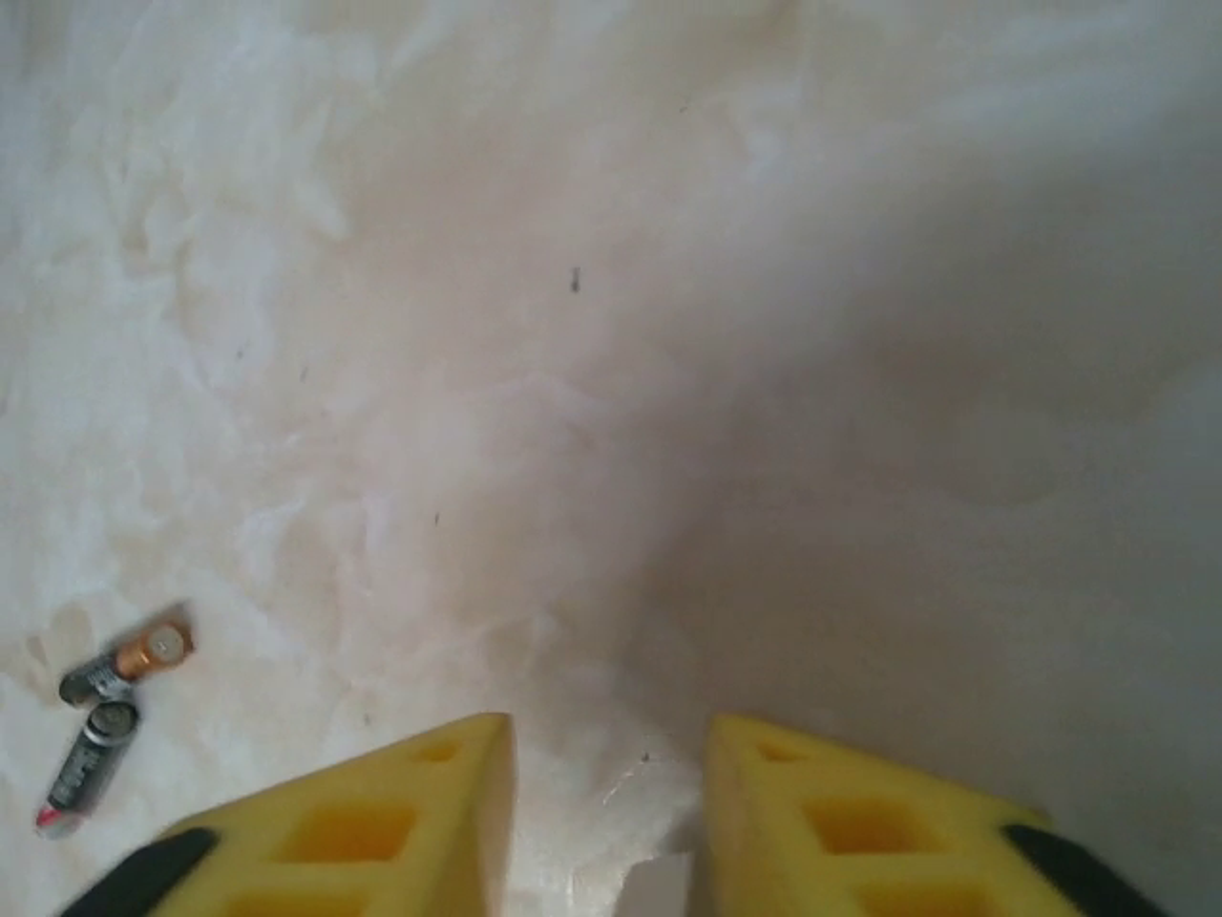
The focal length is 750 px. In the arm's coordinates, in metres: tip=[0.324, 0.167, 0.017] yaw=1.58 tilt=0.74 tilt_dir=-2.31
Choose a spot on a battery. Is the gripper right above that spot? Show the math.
Battery: at (107, 730)
Going straight down, the gripper lands at: (651, 731)
Error right in the picture ≈ -0.137 m
Error up in the picture ≈ -0.022 m
Picture right, in the arm's axes = (cos(yaw), sin(yaw)) = (cos(1.58), sin(1.58)) = (-0.009, 1.000)
Picture up, in the arm's axes = (-sin(yaw), cos(yaw)) = (-1.000, -0.009)
Move = error right × picture right + error up × picture up = -0.137 × (-0.009, 1.000) + (-0.022) × (-1.000, -0.009) = (0.023, -0.137) m
New position = tip + move = (0.324, 0.167) + (0.023, -0.137) = (0.347, 0.030) m
Length of the move = √(0.023² + (-0.137)²) = 0.139 m
Lined up (within 0.02 m)? 0.139 ≥ 0.02, so no
